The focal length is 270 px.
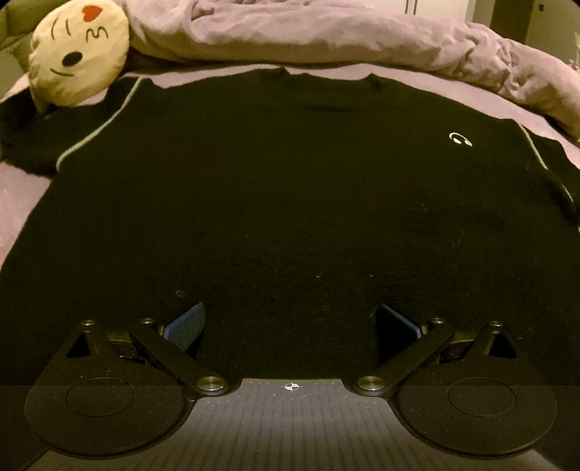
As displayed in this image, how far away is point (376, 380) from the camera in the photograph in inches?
2.49

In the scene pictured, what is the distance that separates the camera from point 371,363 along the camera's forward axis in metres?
0.115

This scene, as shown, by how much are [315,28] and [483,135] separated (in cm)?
34.5

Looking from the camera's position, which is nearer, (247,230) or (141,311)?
(141,311)

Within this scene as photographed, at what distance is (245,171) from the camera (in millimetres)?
205

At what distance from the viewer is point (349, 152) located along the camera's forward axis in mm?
225

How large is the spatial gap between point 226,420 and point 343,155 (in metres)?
0.215

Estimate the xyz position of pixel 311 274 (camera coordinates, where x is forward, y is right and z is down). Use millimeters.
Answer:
(145, 11, 19)

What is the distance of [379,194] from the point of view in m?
0.188

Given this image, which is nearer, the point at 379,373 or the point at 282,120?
the point at 379,373

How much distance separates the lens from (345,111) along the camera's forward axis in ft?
0.923

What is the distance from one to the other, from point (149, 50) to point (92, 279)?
55.3 centimetres

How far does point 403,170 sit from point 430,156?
47 millimetres

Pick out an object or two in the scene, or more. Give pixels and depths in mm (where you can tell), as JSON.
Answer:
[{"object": "rumpled purple duvet", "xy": [344, 40], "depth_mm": 391}, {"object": "bed", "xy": [22, 188]}, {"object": "small white logo", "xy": [460, 138], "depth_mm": 252}, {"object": "black sweater", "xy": [290, 188], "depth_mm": 191}, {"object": "cream cat-face cushion", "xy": [78, 54]}]

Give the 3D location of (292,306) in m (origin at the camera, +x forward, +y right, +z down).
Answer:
(0.134, 0.001, 0.034)

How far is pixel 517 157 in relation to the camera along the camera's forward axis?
0.233m

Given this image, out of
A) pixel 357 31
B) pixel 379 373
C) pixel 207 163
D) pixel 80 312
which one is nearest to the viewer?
pixel 379 373

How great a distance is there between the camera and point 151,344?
0.253 ft
